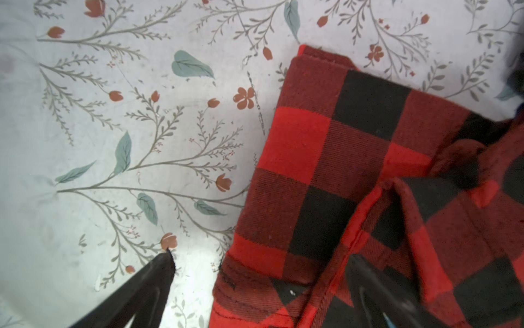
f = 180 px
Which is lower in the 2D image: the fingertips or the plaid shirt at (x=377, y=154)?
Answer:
the fingertips
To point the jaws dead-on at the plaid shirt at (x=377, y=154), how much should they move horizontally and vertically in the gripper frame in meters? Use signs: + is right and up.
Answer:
0.076, 0.038
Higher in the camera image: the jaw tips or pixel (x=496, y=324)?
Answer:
the jaw tips
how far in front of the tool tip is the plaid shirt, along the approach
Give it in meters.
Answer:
0.047
